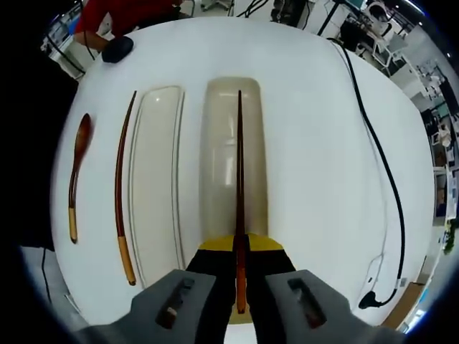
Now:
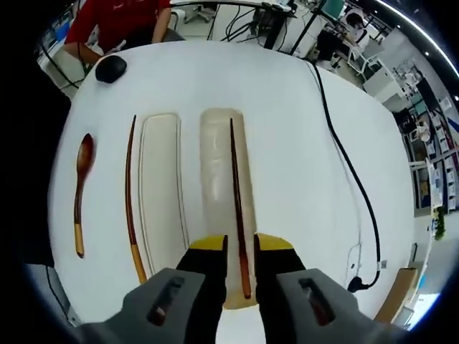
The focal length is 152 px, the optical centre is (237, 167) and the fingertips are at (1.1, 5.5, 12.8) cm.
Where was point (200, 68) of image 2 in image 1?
[213, 40]
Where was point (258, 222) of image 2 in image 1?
[270, 218]
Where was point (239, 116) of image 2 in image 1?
[256, 88]
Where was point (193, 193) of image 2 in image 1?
[190, 174]
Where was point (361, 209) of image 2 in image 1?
[390, 213]
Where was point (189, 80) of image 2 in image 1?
[199, 52]
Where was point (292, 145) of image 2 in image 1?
[320, 126]
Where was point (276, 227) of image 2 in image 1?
[293, 227]
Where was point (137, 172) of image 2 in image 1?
[130, 152]
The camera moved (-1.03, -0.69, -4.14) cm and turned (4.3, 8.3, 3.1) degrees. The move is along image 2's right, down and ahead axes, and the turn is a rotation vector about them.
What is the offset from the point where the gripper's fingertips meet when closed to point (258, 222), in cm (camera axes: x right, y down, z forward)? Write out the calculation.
In image 1: (270, 218)
Lens distortion: small
Without the rotation = (270, 218) rotated by (-4.3, -8.3, -3.1) degrees = (251, 228)
Disparity in x = 251 - 258 = -7 px, too small to triangulate
Estimated depth ~ 17.0 cm
Right of the camera ~ 2.5 cm
Down from the camera ~ 6.5 cm
Offset = (right, down, depth) - fingertips = (2.5, 6.5, 17.0) - (1.1, 5.5, 12.8) = (1.4, 1.0, 4.2) cm
Is that point where the fingertips would close? no
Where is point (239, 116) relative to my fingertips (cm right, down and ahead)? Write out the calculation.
In image 1: (256, 88)
Lens distortion: too large to triangulate
Estimated depth ~ 20.3 cm
Right of the camera ~ 0.3 cm
Down from the camera ~ -7.1 cm
Offset = (right, down, depth) - fingertips = (0.3, -7.1, 20.3) - (1.1, 5.5, 12.8) = (-0.8, -12.6, 7.5) cm
Is that point where the fingertips would close? no
